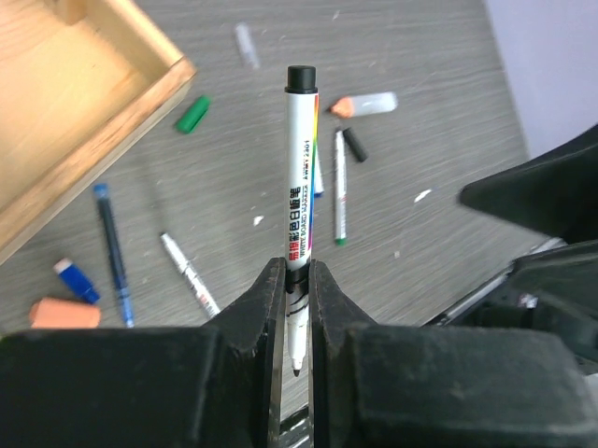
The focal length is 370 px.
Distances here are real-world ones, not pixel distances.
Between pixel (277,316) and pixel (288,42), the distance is 14.7 inches.
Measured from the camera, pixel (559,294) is 6.1 inches away.
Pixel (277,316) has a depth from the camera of 4.2 inches.
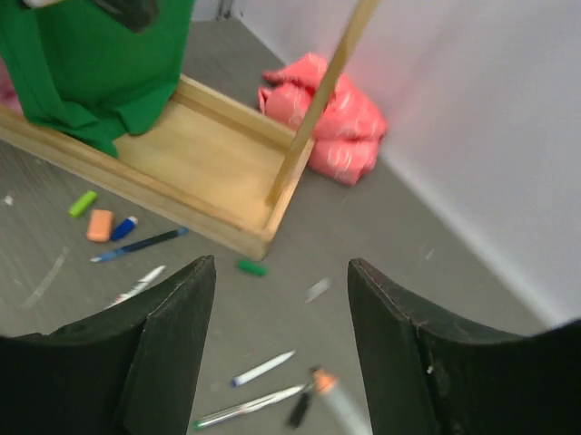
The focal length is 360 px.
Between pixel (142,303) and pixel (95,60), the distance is 17.9 inches.
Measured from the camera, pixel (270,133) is 23.9 inches away.
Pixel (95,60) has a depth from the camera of 17.2 inches.
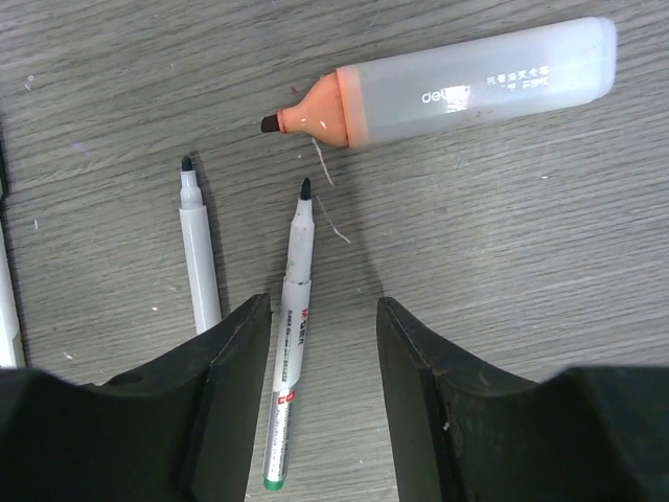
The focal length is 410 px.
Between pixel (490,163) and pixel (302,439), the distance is 5.3 inches.
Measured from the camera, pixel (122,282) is 6.1 inches away.
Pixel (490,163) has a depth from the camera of 5.4 inches.
